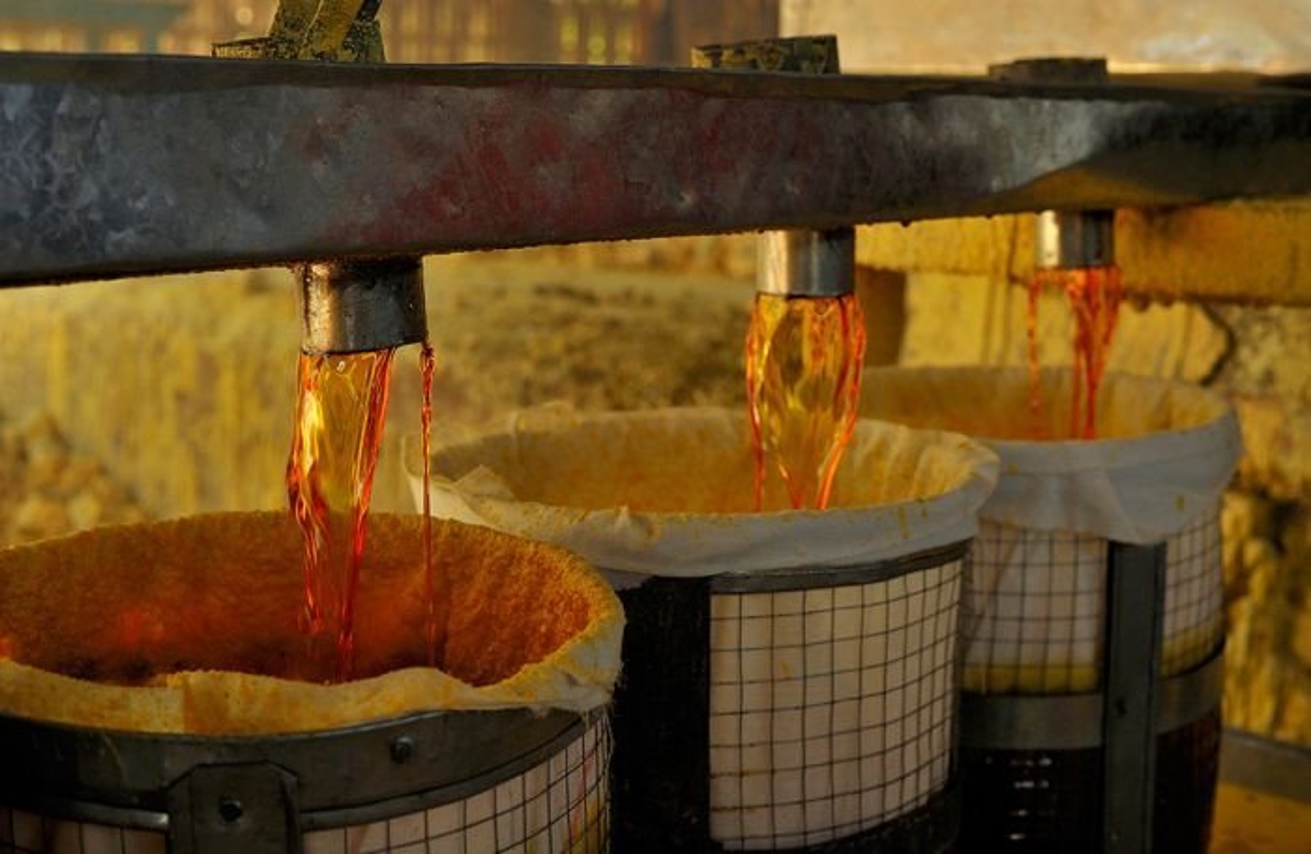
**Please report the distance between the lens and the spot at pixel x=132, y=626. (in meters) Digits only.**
1.65

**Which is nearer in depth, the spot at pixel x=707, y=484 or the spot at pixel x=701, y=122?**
spot at pixel x=701, y=122

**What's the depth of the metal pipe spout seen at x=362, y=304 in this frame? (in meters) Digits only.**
1.50

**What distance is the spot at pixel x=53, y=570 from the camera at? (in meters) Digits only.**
1.60

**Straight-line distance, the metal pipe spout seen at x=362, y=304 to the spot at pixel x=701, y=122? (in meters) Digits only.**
0.25

